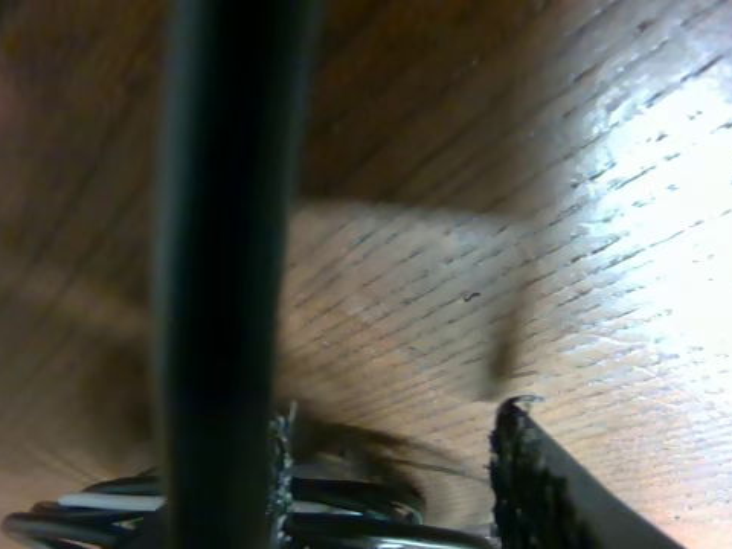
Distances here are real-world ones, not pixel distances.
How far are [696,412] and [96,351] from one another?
121 millimetres

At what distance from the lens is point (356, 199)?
0.066 meters

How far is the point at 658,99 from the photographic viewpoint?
50 millimetres

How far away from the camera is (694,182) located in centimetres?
5.6

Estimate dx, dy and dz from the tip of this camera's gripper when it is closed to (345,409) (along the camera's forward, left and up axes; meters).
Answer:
(0.015, 0.008, 0.005)

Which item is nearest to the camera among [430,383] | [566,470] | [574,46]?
[574,46]

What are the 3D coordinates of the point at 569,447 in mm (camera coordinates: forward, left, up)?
(109, -46, -39)

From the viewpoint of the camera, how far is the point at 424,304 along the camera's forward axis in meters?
0.079

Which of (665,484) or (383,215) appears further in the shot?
(665,484)

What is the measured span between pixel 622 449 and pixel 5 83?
0.126 metres

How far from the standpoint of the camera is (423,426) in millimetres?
110

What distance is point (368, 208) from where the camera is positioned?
66mm

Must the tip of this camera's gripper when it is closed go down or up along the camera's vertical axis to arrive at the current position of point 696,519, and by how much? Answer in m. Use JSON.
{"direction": "down", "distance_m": 0.032}

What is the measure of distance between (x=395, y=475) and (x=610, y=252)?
0.300ft

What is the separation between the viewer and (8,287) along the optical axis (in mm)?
93

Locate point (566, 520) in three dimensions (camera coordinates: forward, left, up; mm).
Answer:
(60, -25, -30)

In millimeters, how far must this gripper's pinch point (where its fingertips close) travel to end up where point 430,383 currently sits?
16

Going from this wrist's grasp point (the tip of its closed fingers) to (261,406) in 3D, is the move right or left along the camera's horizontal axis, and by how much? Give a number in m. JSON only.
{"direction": "left", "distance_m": 0.026}

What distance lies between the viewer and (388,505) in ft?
0.438

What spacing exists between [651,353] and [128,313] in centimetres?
9.3

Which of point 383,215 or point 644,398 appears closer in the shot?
point 383,215

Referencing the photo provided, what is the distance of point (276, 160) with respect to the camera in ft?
0.206

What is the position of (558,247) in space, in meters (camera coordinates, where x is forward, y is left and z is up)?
(0.067, -0.026, 0.004)

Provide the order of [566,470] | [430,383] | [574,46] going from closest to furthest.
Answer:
[574,46] → [566,470] → [430,383]

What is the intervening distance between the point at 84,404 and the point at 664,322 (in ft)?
0.429

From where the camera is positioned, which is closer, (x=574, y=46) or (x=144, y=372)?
(x=574, y=46)

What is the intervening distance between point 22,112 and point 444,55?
0.053 meters
